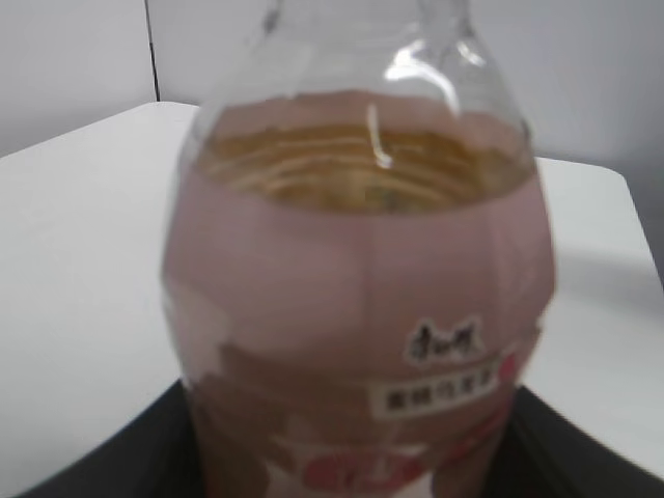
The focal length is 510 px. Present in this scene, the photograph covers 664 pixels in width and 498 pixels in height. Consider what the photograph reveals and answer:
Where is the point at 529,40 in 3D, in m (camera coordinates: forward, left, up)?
(0.456, -0.173, 0.172)

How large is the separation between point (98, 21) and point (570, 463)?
0.612 metres

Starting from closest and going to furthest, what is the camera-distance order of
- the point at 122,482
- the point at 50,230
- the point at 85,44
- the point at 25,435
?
the point at 122,482, the point at 25,435, the point at 50,230, the point at 85,44

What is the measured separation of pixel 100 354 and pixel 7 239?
0.142 m

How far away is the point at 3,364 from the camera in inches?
10.02

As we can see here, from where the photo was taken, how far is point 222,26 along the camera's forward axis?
1.832ft

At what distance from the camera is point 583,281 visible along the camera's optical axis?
0.325 m

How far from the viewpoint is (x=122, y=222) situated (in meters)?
0.374

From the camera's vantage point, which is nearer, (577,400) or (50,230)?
(577,400)

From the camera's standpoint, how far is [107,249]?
0.343 metres

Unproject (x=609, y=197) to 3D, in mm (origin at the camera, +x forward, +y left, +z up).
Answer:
(435, -232, 31)

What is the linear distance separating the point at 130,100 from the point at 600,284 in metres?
0.541

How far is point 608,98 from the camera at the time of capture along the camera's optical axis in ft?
1.479

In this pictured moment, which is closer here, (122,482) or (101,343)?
(122,482)

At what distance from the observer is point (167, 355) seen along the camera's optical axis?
10.40 inches

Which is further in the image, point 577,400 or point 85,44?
point 85,44

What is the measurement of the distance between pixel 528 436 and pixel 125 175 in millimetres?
427

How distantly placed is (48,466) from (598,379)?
0.832ft

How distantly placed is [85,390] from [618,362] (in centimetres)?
26.6

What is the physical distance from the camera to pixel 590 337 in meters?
0.281

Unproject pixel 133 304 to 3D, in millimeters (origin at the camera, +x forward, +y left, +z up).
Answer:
(296, 117, -40)

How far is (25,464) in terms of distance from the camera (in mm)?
211

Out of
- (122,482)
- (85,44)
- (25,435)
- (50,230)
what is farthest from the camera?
(85,44)
